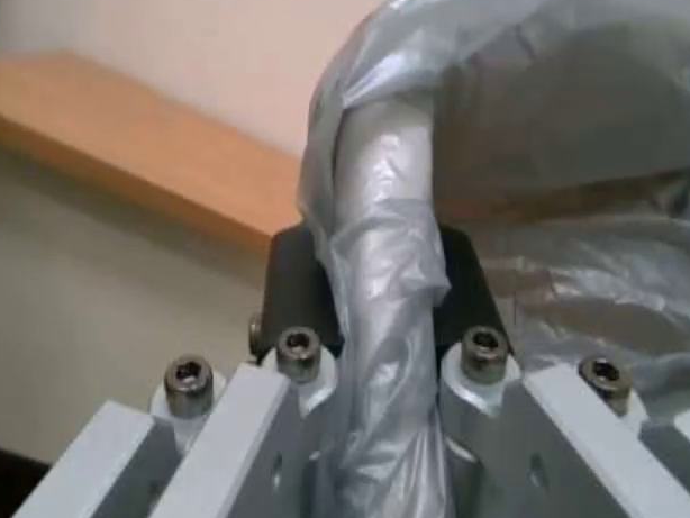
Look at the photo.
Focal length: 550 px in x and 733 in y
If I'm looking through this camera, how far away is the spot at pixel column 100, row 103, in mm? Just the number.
415
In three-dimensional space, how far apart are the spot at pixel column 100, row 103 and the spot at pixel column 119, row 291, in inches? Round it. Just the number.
6
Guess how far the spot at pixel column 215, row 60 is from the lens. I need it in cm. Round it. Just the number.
61
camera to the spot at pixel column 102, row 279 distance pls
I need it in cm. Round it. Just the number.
32
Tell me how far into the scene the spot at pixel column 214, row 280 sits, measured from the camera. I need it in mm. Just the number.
332
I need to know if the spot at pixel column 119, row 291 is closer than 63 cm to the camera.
Yes
